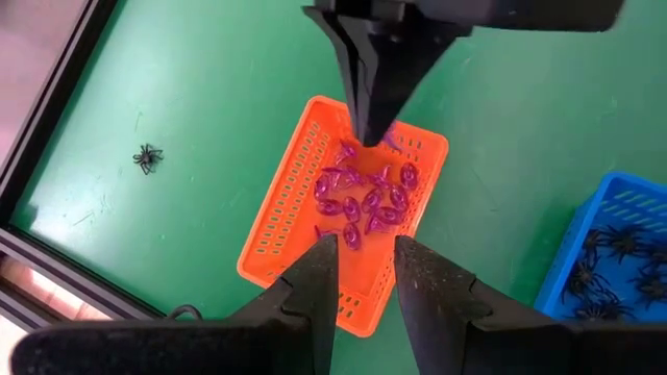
quick one: x, y, z of the small black spider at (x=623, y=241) from the camera in inches? axes x right, y up, z backward.
=> (8.5, -1.5, -9.9)
